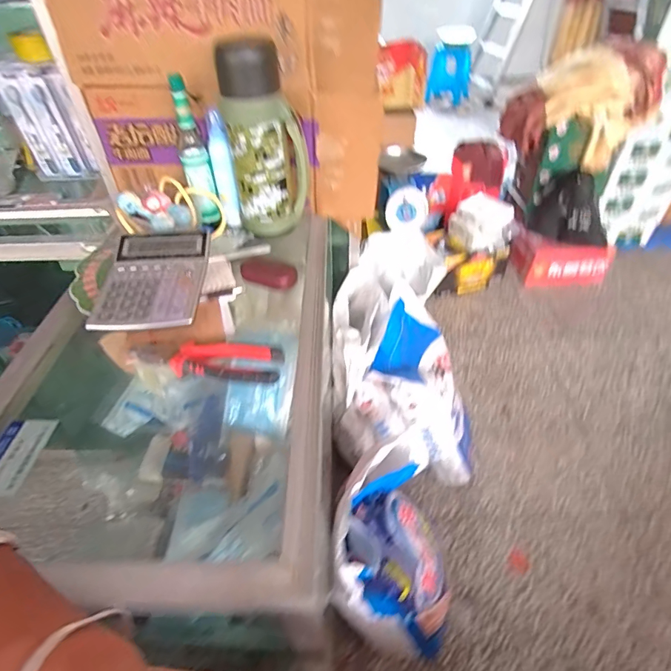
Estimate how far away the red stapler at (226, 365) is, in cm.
51.3
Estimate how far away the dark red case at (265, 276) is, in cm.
63.1
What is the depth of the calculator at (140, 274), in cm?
60.1
